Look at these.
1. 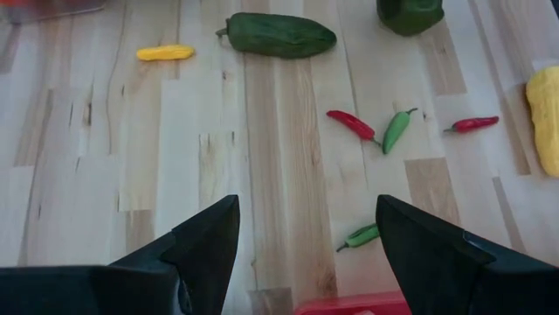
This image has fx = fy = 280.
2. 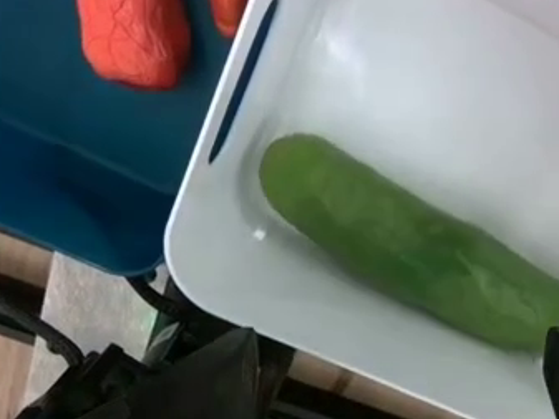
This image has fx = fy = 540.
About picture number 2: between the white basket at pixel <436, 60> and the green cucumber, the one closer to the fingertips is the green cucumber.
